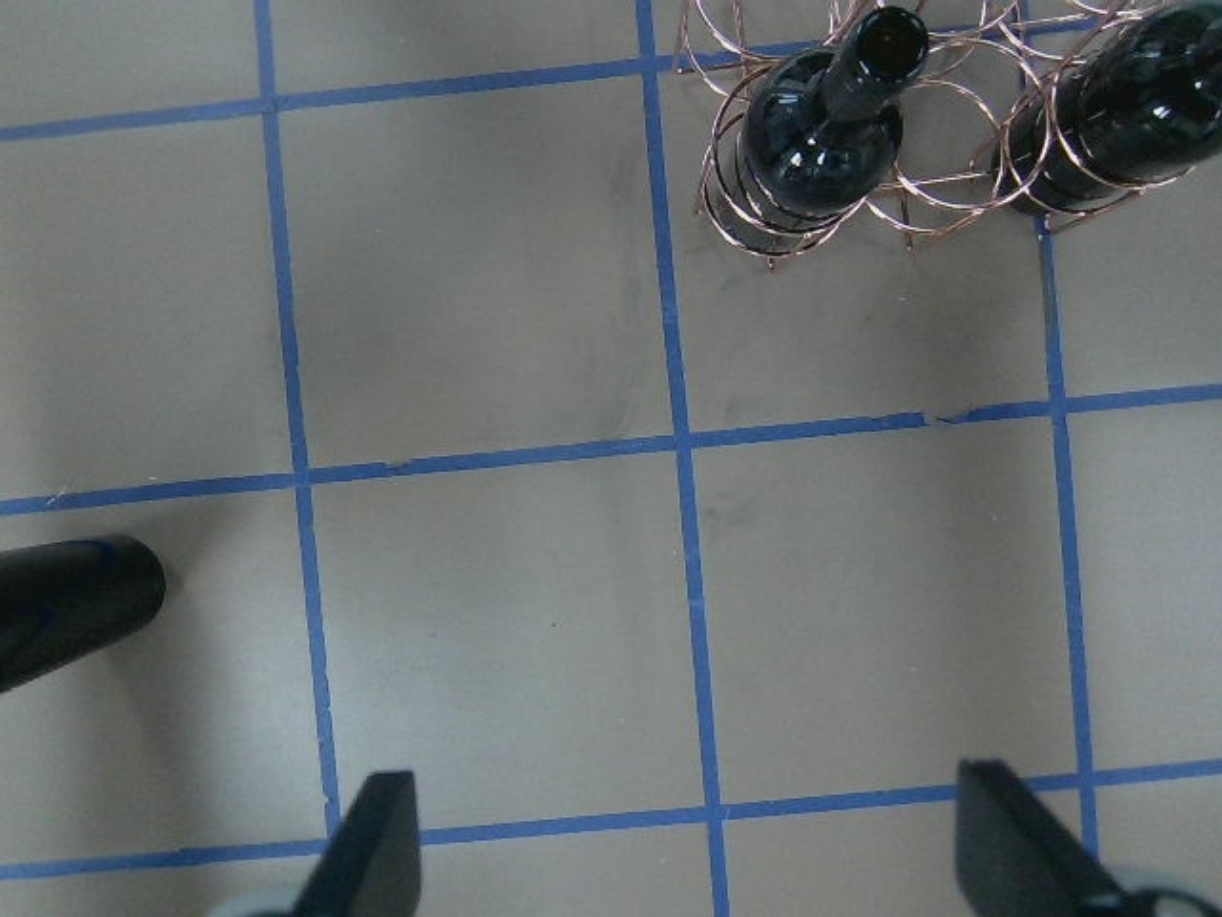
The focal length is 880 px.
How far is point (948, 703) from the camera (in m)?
0.561
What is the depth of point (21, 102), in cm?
56.0
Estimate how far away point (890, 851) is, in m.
0.563
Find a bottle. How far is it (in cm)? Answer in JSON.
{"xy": [1138, 109], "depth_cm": 39.7}
